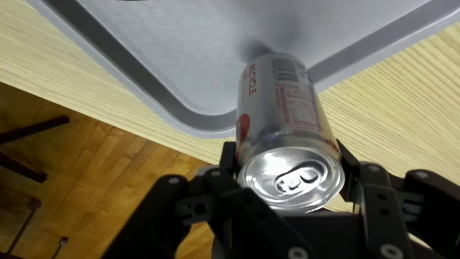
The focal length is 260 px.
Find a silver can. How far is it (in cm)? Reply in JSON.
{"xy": [278, 101], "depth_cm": 15.0}
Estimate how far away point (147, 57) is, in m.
0.233
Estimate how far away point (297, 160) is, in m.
0.131
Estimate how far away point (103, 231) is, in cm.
189.7
